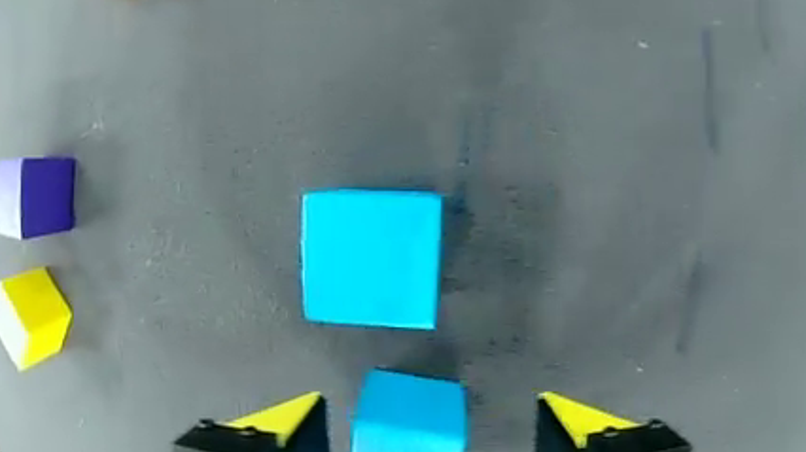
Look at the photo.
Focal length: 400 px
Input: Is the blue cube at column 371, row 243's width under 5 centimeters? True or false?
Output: True
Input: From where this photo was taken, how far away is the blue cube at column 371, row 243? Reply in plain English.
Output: The distance between the lens and the blue cube at column 371, row 243 is 8.3 centimeters.
